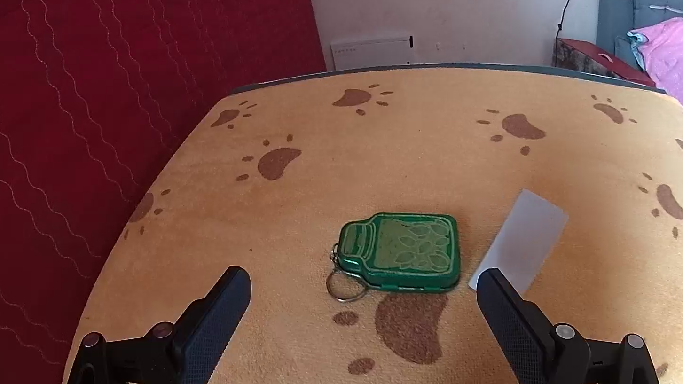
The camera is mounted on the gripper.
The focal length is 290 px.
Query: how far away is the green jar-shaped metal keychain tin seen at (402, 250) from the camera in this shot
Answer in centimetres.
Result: Approx. 14.2 centimetres
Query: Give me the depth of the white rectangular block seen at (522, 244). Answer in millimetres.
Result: Approx. 127 millimetres
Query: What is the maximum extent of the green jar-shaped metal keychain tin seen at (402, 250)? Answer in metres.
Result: Approx. 0.065 metres
